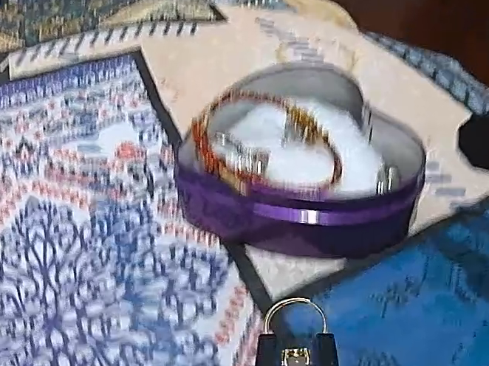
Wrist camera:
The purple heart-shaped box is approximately 9.4cm in width.
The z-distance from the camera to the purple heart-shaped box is 16.8cm.
